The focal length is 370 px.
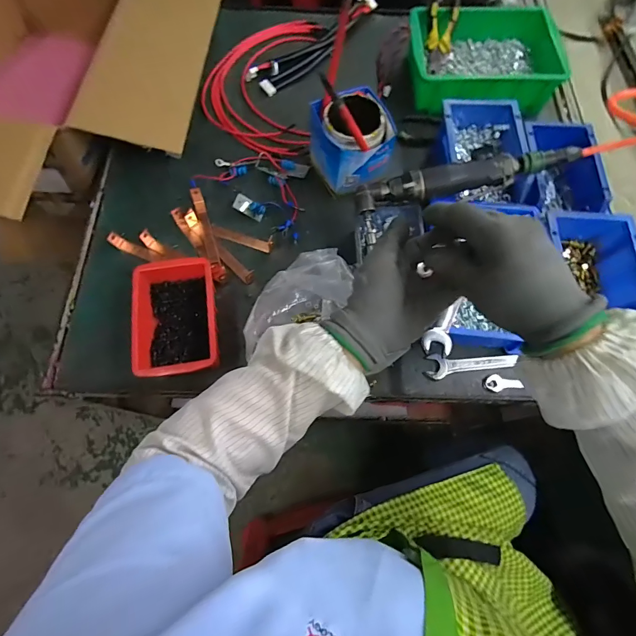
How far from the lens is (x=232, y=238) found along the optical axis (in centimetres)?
54.6

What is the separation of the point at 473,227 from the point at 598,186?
0.385 m

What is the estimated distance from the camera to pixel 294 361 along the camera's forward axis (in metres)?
0.311

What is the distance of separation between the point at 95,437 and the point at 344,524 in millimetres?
968

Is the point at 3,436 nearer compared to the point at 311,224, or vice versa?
the point at 311,224

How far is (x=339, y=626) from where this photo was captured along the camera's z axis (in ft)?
0.657

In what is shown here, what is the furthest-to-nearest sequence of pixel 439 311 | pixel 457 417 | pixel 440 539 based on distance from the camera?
pixel 457 417, pixel 440 539, pixel 439 311

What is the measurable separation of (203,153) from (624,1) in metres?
0.854

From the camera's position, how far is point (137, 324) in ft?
1.458

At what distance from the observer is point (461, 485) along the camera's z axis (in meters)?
0.565

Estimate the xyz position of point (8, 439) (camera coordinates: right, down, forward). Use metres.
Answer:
(-0.948, 0.370, 1.121)

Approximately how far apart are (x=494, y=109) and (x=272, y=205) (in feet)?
1.194

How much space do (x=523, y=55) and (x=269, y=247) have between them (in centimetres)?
57.2

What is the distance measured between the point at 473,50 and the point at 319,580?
817 mm

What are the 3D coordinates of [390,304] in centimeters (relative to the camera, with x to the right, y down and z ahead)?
(6.6, -1.2, 33.2)

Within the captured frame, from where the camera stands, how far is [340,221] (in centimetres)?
56.5

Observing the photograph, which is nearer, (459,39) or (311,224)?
(311,224)

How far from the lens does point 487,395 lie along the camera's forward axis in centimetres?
46.7

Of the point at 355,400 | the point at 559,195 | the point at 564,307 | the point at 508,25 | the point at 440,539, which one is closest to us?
the point at 564,307

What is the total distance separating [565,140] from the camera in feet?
1.762

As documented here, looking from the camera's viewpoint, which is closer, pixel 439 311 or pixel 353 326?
pixel 353 326

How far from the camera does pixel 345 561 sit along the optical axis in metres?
0.246

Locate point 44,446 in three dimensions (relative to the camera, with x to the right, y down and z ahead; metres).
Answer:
(-0.812, 0.383, 1.089)
